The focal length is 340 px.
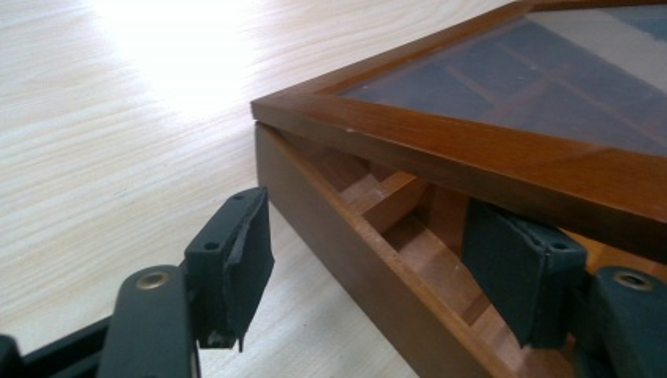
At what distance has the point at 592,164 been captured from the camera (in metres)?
0.08

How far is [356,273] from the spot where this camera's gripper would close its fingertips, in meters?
0.05

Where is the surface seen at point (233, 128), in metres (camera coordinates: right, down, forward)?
(-0.068, -0.041, 0.231)

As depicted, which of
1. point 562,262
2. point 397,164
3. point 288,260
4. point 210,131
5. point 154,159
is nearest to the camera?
point 562,262

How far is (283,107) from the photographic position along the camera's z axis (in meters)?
0.14

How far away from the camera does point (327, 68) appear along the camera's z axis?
0.946 feet

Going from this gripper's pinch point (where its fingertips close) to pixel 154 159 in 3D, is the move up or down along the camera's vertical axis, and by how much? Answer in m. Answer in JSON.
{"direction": "up", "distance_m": 0.025}

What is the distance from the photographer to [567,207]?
0.222 feet

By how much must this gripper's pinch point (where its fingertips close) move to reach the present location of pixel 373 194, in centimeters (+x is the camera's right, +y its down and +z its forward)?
(0.8, -0.5, 3.7)

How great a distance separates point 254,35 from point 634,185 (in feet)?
0.99

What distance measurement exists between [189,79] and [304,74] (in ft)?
0.29

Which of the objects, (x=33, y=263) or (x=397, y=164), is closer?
(x=397, y=164)

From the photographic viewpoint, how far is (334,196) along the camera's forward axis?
144 millimetres

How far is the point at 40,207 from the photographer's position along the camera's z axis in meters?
0.18

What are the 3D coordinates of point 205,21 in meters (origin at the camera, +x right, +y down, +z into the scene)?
(-0.116, -0.152, 0.306)

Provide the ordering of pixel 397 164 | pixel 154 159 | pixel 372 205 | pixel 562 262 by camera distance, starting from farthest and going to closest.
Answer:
pixel 154 159 → pixel 372 205 → pixel 397 164 → pixel 562 262

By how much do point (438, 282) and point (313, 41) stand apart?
0.24 m

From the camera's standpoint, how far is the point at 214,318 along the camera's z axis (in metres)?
0.07

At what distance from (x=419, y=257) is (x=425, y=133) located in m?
0.11

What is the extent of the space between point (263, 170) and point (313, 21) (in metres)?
0.22

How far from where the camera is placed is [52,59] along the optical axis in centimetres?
24.6

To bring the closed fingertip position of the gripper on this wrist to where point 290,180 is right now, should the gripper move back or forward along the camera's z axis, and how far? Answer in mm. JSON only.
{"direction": "forward", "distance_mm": 51}

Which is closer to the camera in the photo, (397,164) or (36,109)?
(397,164)

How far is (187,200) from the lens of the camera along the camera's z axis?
0.19m

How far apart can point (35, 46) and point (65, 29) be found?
0.03m

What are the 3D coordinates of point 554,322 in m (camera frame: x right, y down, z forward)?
(0.044, 0.026, 0.067)

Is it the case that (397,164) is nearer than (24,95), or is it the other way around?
(397,164)
